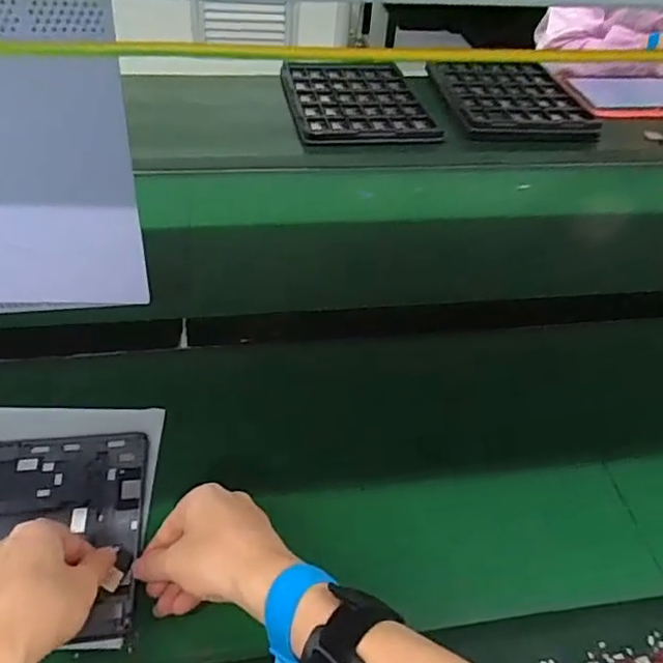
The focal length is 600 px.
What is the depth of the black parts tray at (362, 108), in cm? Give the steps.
Opposite edges: (281, 68), (443, 140)
True size ≈ 31.0 cm
Size in the image = sqrt((443 - 281)^2 + (140 - 68)^2) = 177 px
Depth = focal length * true size / size in the image = 600 * 31.0 / 177 = 105.1 cm
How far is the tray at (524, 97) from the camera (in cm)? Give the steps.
Opposite edges: (427, 65), (599, 136)
True size ≈ 33.3 cm
Size in the image = sqrt((599 - 427)^2 + (136 - 65)^2) = 186 px
Depth = focal length * true size / size in the image = 600 * 33.3 / 186 = 107.4 cm
